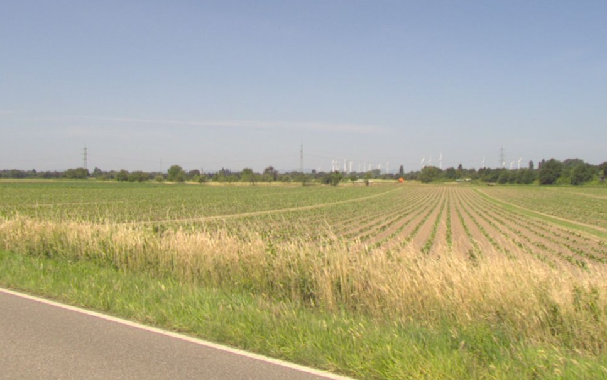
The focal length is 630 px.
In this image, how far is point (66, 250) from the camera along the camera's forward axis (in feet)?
35.9

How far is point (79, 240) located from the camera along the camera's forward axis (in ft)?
34.8

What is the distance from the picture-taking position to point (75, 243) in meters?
10.6

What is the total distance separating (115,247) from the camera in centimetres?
1044

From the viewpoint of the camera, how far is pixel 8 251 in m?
11.7

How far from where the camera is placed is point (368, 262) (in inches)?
586

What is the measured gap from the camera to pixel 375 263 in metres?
14.7

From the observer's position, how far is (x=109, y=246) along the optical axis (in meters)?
10.6

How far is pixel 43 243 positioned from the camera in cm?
1110
